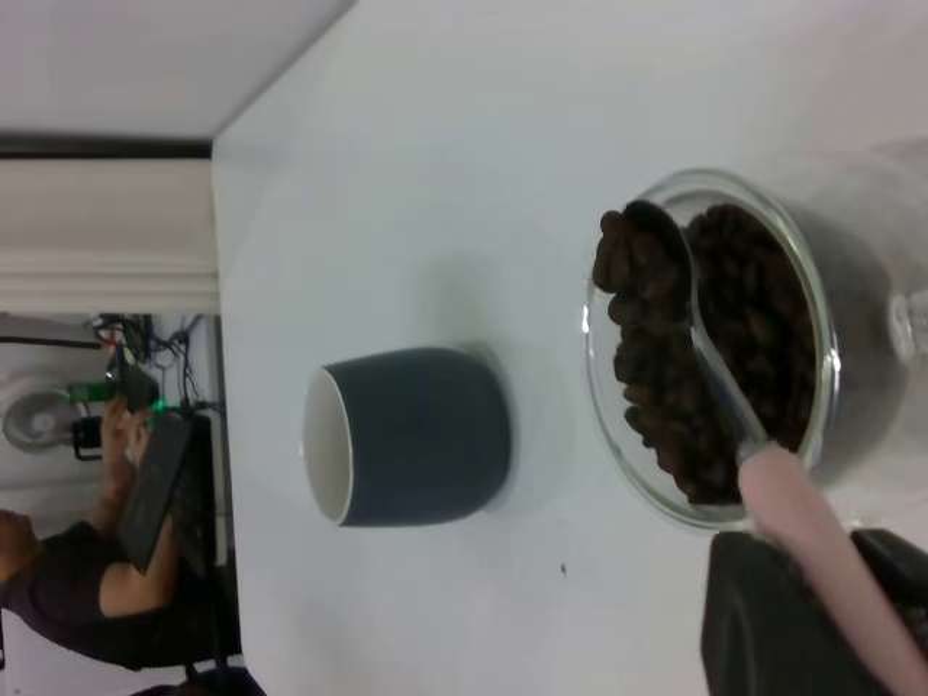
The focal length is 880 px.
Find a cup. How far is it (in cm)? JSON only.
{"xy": [408, 438], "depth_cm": 42.1}
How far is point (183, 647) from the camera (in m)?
2.092
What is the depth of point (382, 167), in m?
0.592
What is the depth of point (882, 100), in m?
0.263
